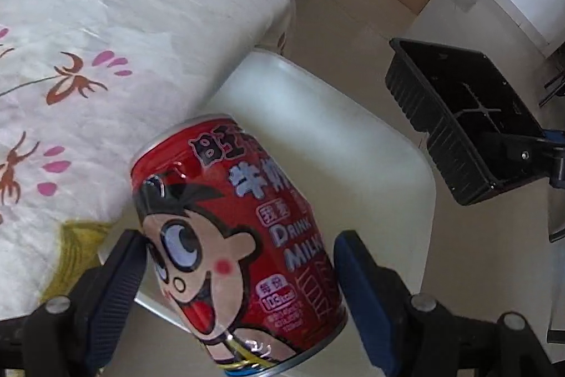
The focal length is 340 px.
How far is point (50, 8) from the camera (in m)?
0.188
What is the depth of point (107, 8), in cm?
20.0
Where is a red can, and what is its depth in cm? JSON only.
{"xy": [240, 273], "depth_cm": 9.3}
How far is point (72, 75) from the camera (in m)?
0.167
